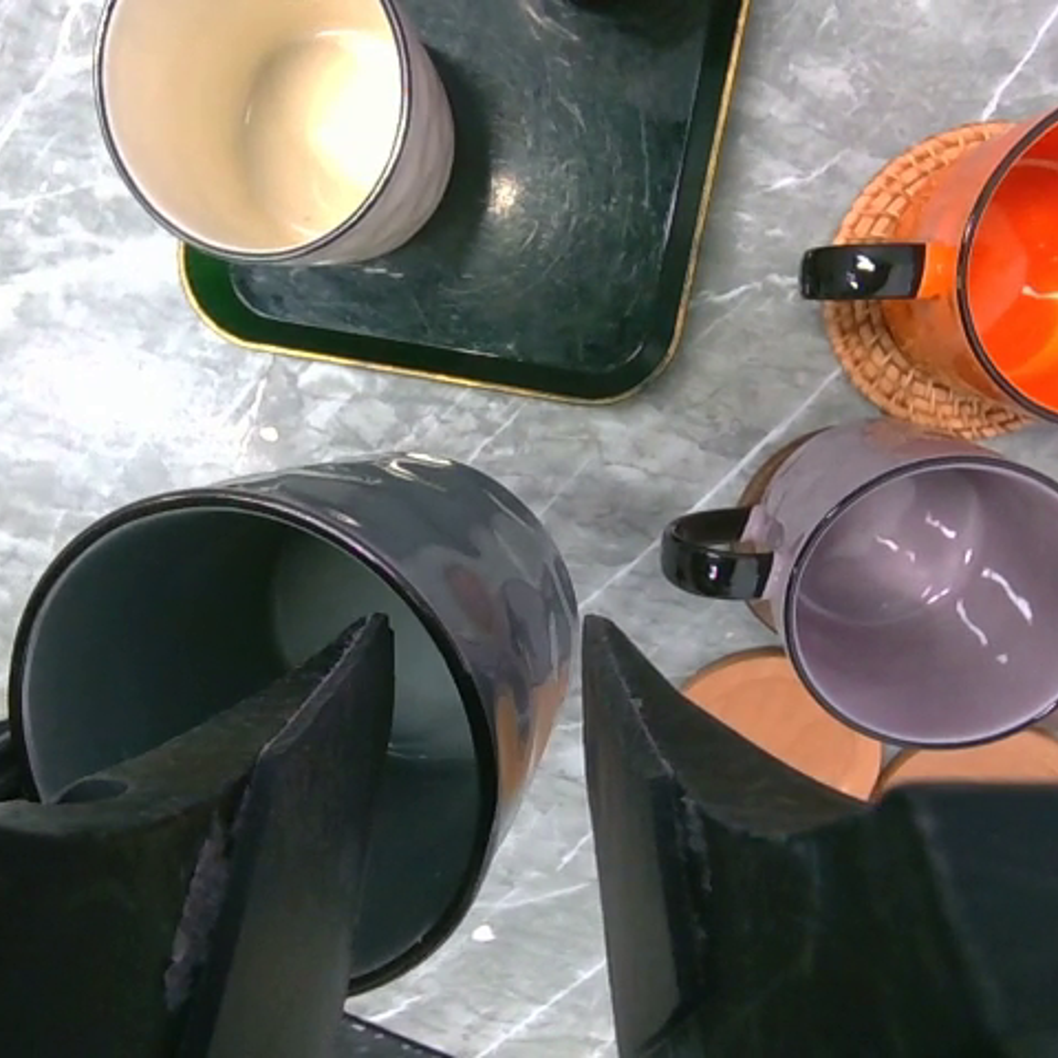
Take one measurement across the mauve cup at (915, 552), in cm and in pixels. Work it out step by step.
Physical span ~ 8.2 cm
Endpoints: (807, 686), (995, 455)
Span in the image = sqrt((995 - 807)**2 + (686 - 455)**2) = 298 px
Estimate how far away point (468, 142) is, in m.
0.310
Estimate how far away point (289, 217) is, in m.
0.308
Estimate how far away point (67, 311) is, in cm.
34.4
